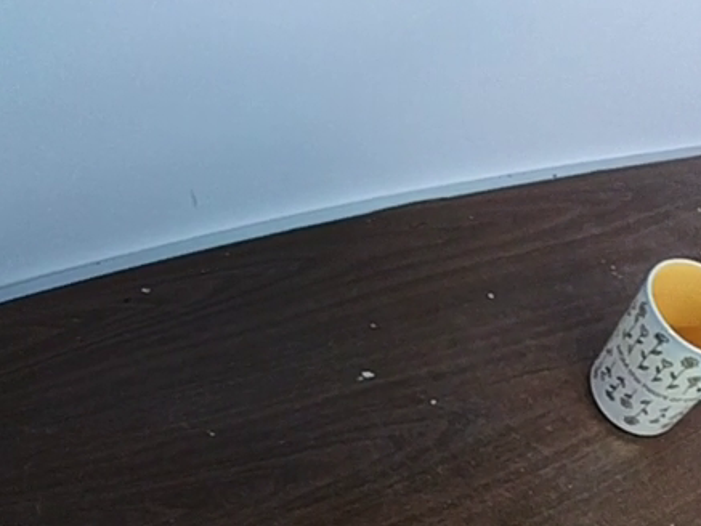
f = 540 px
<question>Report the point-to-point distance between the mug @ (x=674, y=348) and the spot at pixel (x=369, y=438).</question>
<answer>8.7 inches</answer>
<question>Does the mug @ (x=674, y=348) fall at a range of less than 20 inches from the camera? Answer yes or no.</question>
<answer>yes</answer>
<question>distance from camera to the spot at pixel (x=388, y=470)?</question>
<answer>14.1 inches</answer>
